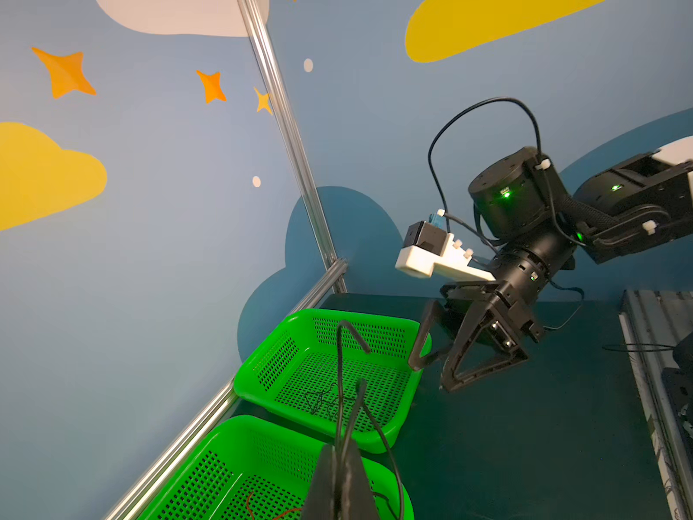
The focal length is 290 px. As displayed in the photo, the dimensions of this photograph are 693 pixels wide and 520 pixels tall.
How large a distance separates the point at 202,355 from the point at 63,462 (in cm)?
24.6

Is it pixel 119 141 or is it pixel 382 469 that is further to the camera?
pixel 119 141

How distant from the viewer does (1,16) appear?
37.3cm

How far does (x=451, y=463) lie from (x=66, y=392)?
1.950ft

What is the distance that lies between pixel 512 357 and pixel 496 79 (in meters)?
0.534

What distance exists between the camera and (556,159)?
0.603m

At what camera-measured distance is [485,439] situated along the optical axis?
455 mm

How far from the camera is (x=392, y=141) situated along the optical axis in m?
0.716

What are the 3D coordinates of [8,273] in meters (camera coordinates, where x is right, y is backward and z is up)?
(-0.445, -0.364, -0.016)

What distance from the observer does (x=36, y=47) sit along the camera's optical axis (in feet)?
1.311

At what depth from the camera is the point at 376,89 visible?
680 millimetres

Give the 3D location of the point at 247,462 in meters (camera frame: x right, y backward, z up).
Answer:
(-0.177, -0.490, -0.338)

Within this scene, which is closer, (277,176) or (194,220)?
(194,220)

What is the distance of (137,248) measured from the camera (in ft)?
1.623

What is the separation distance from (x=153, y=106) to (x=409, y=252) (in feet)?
1.748

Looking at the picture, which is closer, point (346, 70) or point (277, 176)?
point (346, 70)

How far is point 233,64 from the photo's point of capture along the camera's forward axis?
66.6cm
